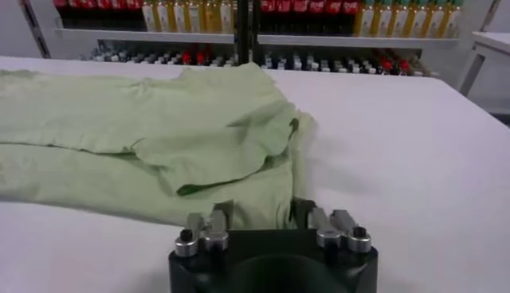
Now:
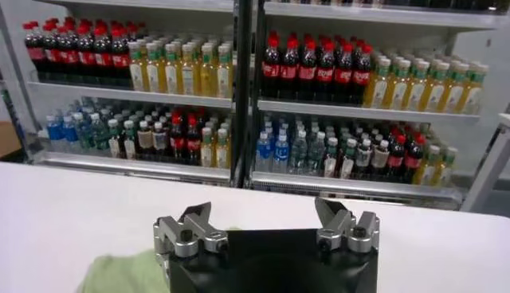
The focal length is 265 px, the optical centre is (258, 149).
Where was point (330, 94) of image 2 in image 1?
[322, 25]
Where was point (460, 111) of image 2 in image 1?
[442, 36]
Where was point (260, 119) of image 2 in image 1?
[262, 56]
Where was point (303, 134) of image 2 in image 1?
[299, 64]
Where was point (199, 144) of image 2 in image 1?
hidden
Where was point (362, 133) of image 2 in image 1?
[353, 64]
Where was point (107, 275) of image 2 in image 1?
[157, 96]
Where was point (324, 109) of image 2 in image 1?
[317, 40]
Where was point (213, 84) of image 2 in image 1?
[217, 22]
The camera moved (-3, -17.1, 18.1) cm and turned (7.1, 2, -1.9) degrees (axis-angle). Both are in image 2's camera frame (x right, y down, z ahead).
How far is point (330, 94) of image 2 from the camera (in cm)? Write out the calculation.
Same point in image 1: (322, 25)
Lens distortion: small
Corrected for the turn = (322, 25) rotated by (-7.1, -2, 1.9) degrees = (313, 66)
Shift in y = 66 − 94 = -28 px
Pixels from centre = 66 − 149 = -83 px
Depth = (focal length × move down − pixels from centre × move ahead) / shift = (265 × (-17.1) − (-83) × 18.1) / (-28) = (-4531.5 − (-1502.3)) / (-28) = -3029.2 / (-28) = 108.2 cm
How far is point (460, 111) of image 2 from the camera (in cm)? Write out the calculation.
Same point in image 1: (442, 36)
Lens distortion: small
Corrected for the turn = (442, 36) rotated by (-7.1, -2, 1.9) degrees = (424, 81)
Shift in x = 424 − 460 = -36 px
Pixels from centre = 424 − 258 = 166 px
Depth = (focal length × move right − pixels from centre × move ahead) / shift = (265 × (-3) − 166 × 18.1) / (-36) = (-795 − 3004.6) / (-36) = -3799.6 / (-36) = 105.5 cm
